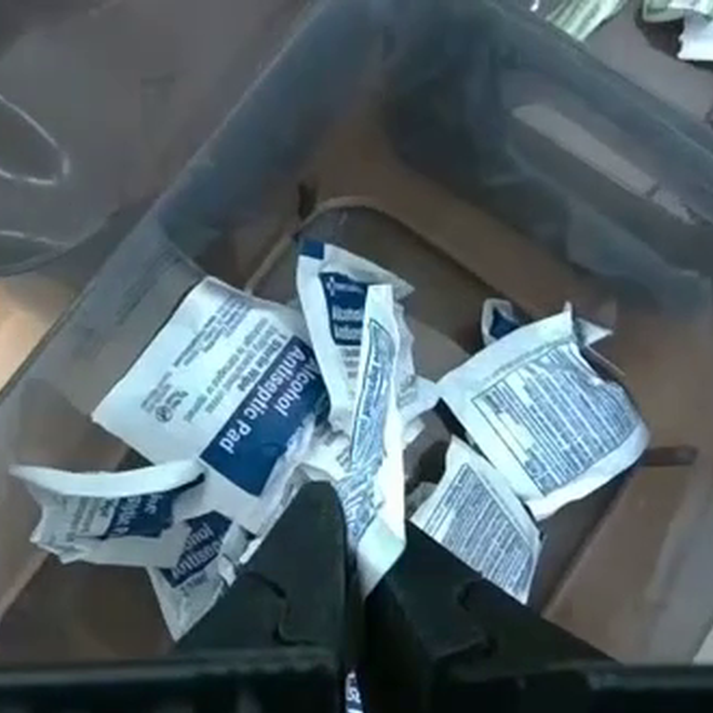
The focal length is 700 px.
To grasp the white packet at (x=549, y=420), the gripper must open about 4 centimeters.
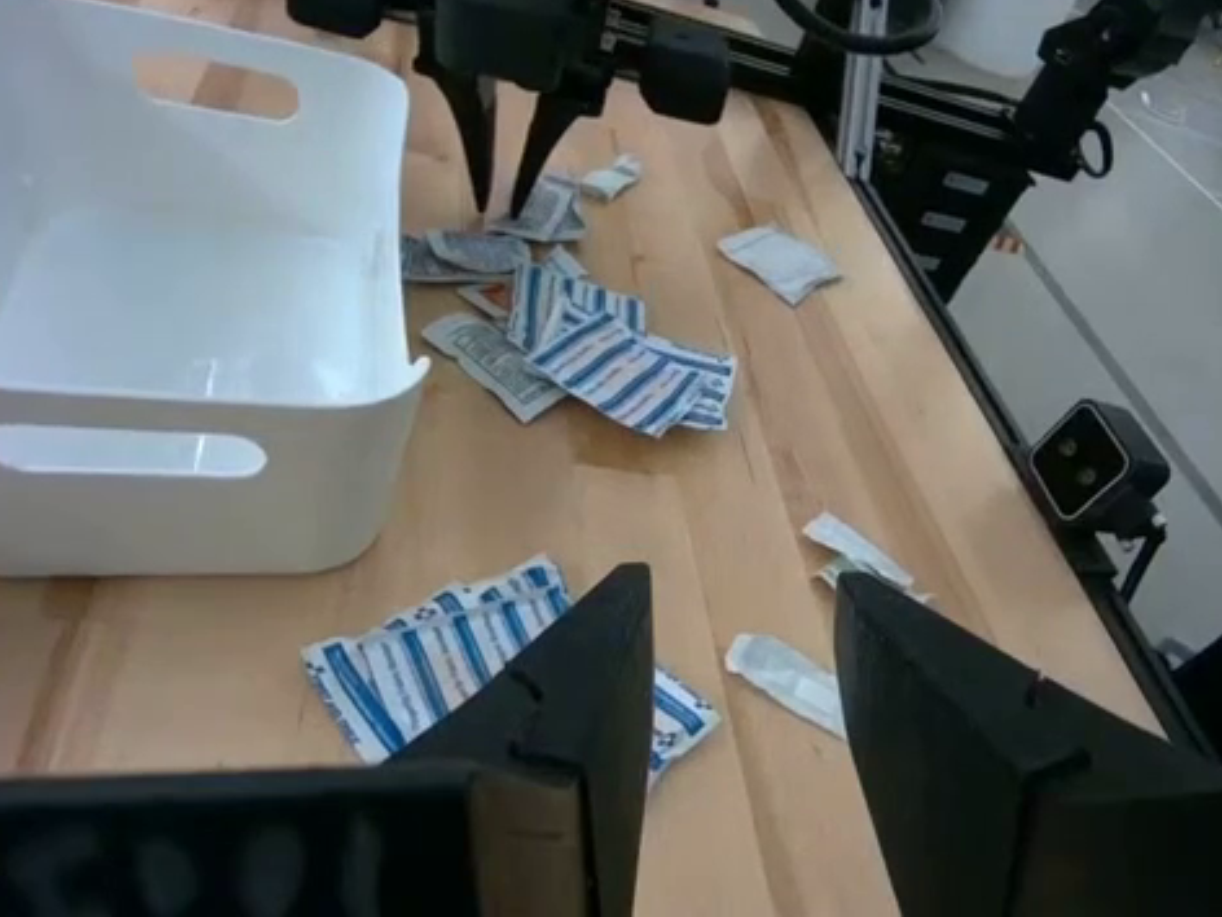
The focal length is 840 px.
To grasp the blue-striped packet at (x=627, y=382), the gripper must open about 6 centimeters.
